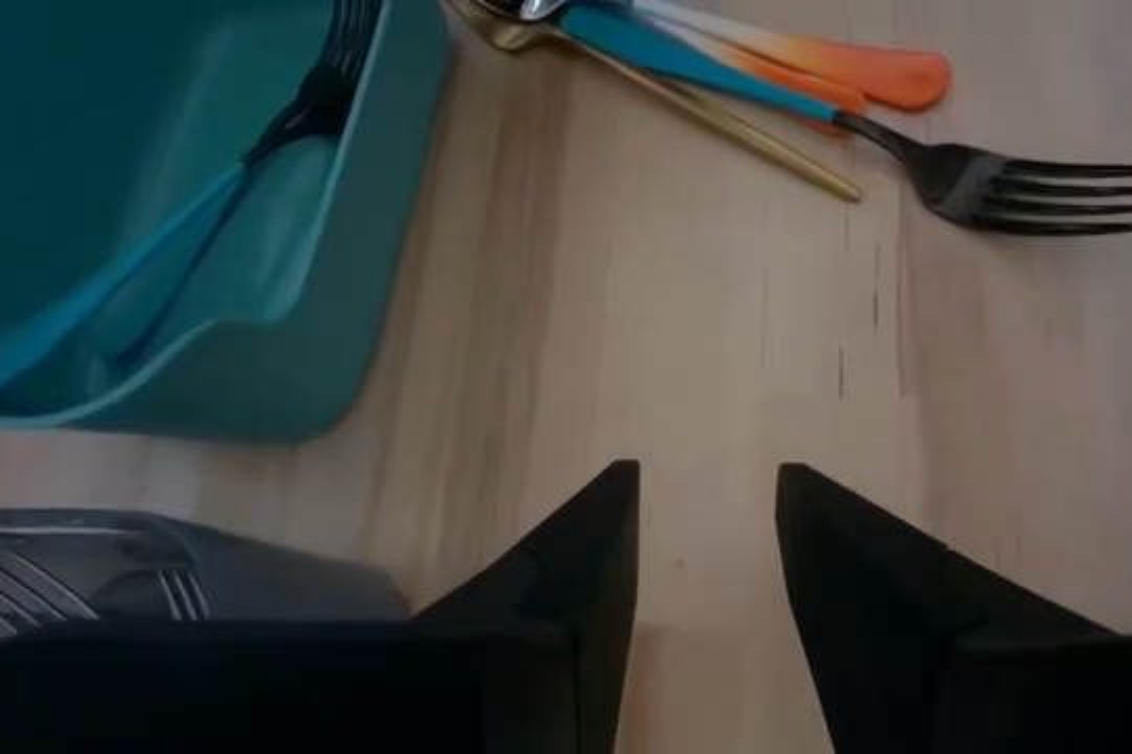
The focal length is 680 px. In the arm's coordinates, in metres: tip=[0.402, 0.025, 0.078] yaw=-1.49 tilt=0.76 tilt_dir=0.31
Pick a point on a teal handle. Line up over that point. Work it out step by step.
Teal handle: at (638, 40)
Where the gripper would land: (762, 565)
Gap right in the image ≈ -0.032 m
Gap up in the image ≈ 0.179 m
Image right, in the arm's axes = (cos(yaw), sin(yaw)) = (cos(-1.49), sin(-1.49)) = (0.081, -0.997)
Image up, in the arm's axes = (-sin(yaw), cos(yaw)) = (0.997, 0.081)
Move = gap right × image right + gap up × image up = -0.032 × (0.081, -0.997) + 0.179 × (0.997, 0.081) = (0.176, 0.046) m
Goal = tip + move = (0.402, 0.025) + (0.176, 0.046) = (0.578, 0.071) m
Length of the move = √(0.176² + 0.046²) = 0.182 m
Already lined up (within 0.02 m)? 0.182 ≥ 0.02, so no
